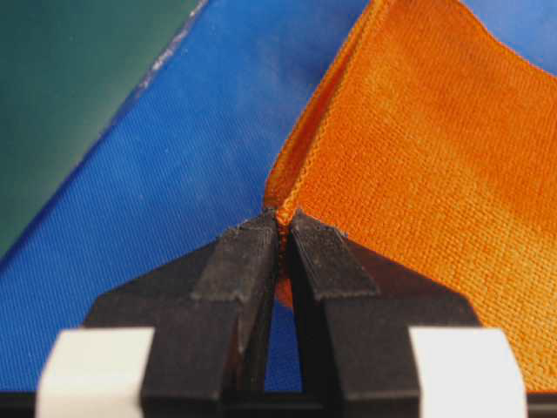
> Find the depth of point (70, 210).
23.6 cm
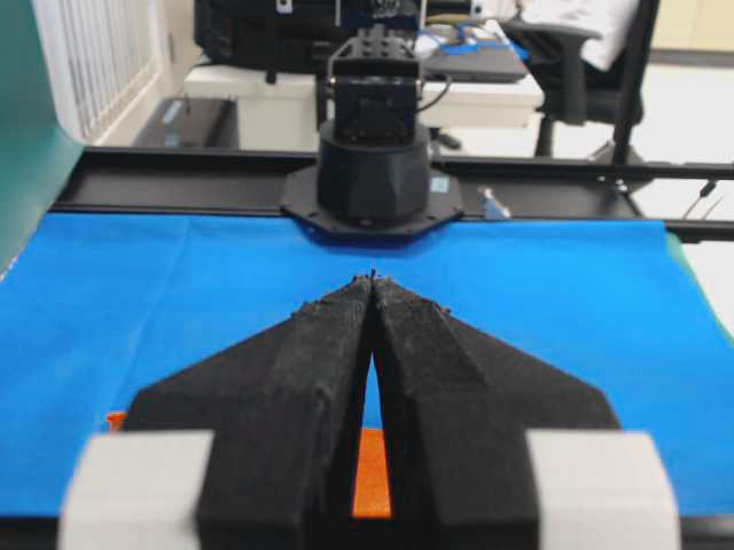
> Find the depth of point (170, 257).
76.6 cm
